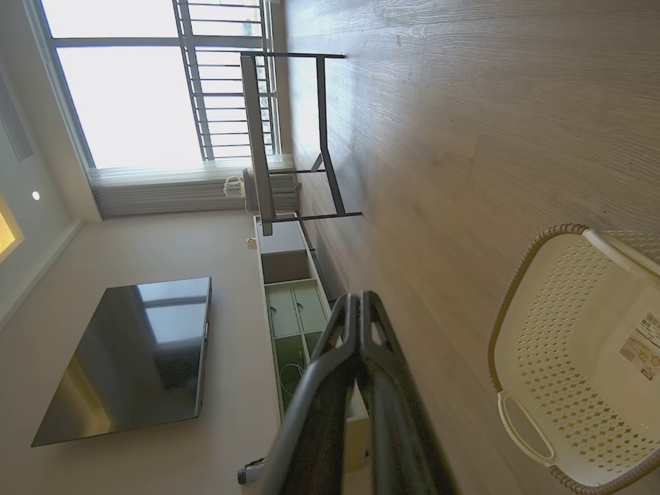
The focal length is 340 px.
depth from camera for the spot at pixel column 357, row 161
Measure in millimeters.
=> 1578
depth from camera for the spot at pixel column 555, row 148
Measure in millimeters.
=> 517
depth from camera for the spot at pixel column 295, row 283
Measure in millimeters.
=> 2096
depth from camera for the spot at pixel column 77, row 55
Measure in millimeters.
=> 2974
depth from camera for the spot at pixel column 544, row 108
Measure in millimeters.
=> 527
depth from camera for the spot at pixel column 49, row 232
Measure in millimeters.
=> 3017
